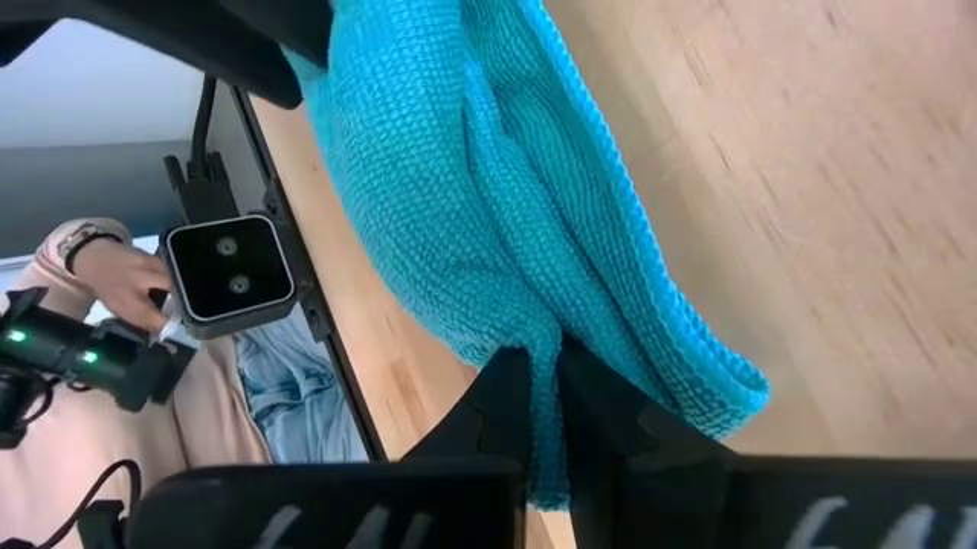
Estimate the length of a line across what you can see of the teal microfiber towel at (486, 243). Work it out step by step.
Physical span ≈ 5.5 cm
Opposite edges: (397, 296), (622, 163)
Span in pixels = √((622 − 397)² + (296 − 163)²) = 261 px
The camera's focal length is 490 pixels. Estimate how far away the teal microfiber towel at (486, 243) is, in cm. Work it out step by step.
Distance = focal length × physical span ÷ span in pixels = 490 × 5.5 ÷ 261 = 10.3 cm
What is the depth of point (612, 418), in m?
0.068
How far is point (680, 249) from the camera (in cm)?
10.4
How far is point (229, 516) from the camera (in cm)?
3.5
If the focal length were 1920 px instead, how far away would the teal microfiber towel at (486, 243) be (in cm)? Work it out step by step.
Distance = focal length × physical span ÷ span in pixels = 1920 × 5.5 ÷ 261 = 40.5 cm
